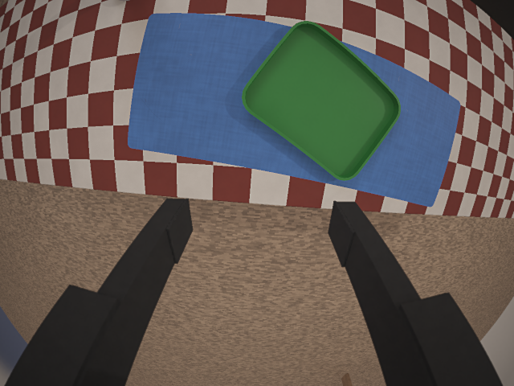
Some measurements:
Looking at the fingertips, which is closer: the point at x=93, y=139 or the tray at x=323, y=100? The tray
From the wrist camera's point of view, how high or low is the point at x=200, y=118 relative to the gripper's aim? Give it in metres. A rough figure will do. 0.03 meters up
How should I move, left or right, to get my gripper in line with the point at x=232, y=178? Left
How far ahead along the tool axis is the point at x=200, y=118 from the TCP? Give it in metres. A rough figure will do. 0.23 meters
What side-to-side motion aligns the claw with the point at x=200, y=118? Give it in metres. A rough figure will do. 0.09 meters to the left
The point at x=232, y=178 — depth? Give it in metres. A rough figure will do. 0.34 meters
